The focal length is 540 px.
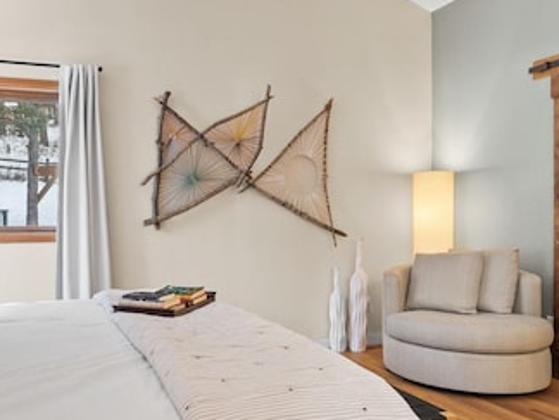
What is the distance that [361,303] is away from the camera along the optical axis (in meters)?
4.20

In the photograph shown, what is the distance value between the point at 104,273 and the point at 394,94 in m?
2.72

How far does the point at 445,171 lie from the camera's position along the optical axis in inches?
176

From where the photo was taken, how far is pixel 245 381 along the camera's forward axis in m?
1.31

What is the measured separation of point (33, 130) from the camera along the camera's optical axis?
347 centimetres

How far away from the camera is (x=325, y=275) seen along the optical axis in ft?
14.0

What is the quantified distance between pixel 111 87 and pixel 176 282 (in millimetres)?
1426

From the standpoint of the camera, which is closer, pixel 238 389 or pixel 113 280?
pixel 238 389

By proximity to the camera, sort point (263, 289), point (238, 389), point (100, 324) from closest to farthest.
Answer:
point (238, 389) → point (100, 324) → point (263, 289)

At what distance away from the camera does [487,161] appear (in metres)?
4.26

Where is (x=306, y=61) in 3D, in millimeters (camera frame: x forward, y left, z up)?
(4231, -177, 1124)

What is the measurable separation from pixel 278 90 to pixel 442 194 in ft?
4.89

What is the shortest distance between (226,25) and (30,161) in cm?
172

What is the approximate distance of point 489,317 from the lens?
3423 mm

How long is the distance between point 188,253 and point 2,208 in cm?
131

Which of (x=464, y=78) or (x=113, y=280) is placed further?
(x=464, y=78)

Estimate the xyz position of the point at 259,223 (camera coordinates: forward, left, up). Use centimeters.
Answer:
(404, 16, -11)

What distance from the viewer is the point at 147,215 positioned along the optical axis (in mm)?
3669

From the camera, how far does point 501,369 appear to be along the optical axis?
10.6 ft

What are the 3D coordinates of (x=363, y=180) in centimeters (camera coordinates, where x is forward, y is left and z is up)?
(444, -63, 23)

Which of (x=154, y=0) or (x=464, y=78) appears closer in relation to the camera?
(x=154, y=0)

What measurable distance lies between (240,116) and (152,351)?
2683mm

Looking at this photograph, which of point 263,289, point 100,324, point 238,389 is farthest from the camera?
point 263,289
